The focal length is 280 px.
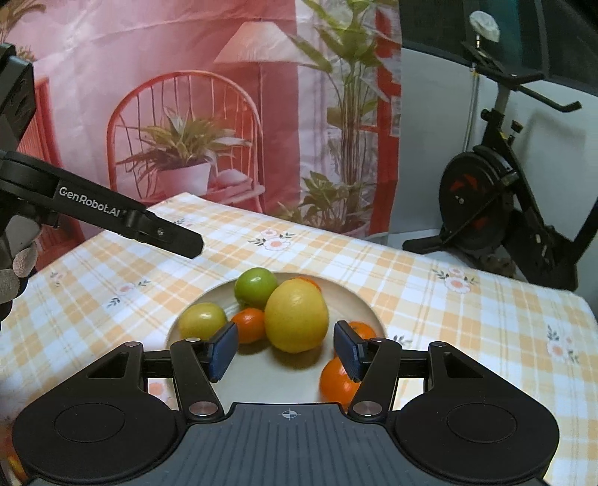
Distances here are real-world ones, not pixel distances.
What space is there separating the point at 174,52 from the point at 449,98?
1.283 metres

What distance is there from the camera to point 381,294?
31.1cm

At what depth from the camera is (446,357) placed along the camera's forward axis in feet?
0.254

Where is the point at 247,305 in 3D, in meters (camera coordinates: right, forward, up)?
(-0.037, 0.268, -0.043)

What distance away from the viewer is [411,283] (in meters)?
0.322

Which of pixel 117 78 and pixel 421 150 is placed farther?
pixel 421 150

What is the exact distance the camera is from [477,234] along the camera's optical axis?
1.023m

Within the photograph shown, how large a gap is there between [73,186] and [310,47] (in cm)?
75.3

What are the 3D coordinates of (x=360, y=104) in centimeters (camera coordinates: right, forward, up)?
(22.6, 73.1, 47.7)

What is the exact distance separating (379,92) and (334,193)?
1.213 ft

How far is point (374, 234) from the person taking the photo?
1016 millimetres

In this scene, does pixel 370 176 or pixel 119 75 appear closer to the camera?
pixel 119 75

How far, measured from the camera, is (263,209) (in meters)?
0.803

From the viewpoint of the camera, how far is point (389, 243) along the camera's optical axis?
4.229ft

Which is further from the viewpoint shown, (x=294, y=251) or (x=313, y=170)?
(x=313, y=170)

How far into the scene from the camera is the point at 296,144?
2.413ft

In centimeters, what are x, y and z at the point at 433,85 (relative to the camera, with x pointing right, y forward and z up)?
(72.2, 102.8, 86.2)

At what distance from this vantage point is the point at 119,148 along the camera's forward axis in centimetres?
54.8

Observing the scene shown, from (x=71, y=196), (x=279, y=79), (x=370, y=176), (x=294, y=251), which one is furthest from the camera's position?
(x=370, y=176)

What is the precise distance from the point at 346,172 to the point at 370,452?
0.871 m

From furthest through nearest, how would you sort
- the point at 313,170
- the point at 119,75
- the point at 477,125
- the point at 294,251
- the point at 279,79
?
the point at 477,125 → the point at 313,170 → the point at 279,79 → the point at 119,75 → the point at 294,251

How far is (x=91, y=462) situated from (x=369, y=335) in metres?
0.212

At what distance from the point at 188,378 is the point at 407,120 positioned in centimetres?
141.8
